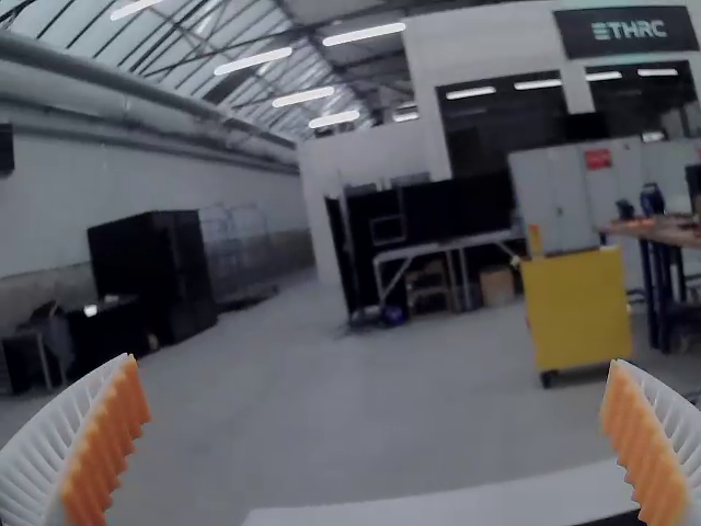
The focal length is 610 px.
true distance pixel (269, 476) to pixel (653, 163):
5.17 m
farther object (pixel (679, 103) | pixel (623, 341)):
pixel (679, 103)
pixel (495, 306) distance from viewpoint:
6.55 m
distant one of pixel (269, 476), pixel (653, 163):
pixel (653, 163)
